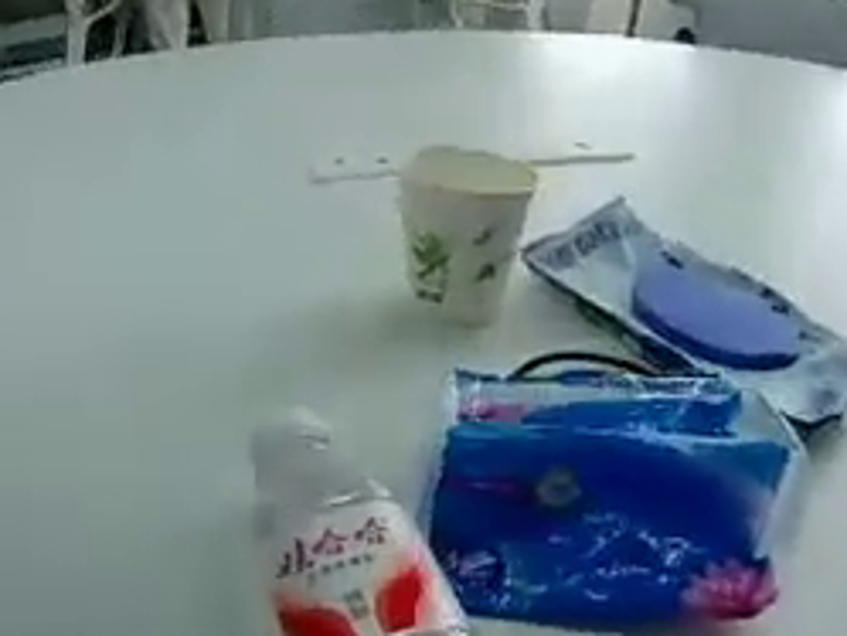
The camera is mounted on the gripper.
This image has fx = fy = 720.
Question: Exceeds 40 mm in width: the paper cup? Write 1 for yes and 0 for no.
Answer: 1

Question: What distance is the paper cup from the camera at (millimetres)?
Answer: Approximately 334 mm.

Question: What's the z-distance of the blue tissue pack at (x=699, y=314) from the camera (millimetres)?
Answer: Approximately 409 mm.

